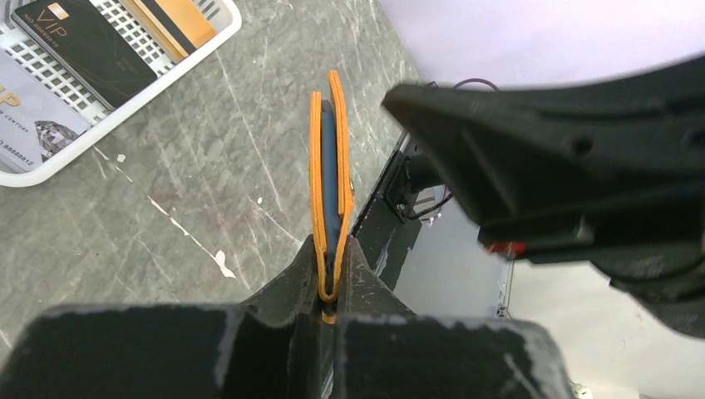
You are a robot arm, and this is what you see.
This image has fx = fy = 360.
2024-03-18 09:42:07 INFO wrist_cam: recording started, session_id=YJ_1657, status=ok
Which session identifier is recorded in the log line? YJ_1657
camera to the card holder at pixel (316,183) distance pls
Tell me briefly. Roughly 11.4cm.
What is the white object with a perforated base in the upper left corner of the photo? It is a shallow plastic basket or tray.
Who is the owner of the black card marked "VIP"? The owner of the card cannot be determined from the photo.
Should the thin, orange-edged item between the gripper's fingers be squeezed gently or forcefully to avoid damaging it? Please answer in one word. Gently
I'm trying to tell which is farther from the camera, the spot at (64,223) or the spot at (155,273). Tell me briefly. My answer is the spot at (155,273).
